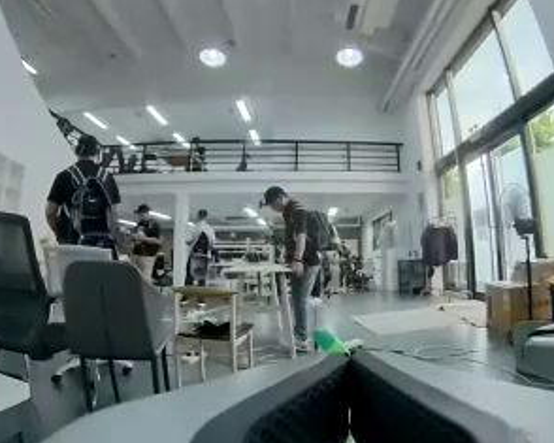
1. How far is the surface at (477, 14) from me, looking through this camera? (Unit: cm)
285.2 cm
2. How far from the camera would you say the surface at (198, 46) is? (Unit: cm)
600.8 cm
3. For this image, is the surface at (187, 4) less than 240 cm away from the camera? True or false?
false
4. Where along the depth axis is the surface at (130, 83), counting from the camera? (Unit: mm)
6292 mm
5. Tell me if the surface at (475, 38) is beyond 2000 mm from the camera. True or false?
true
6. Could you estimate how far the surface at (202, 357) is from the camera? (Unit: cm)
185.6 cm
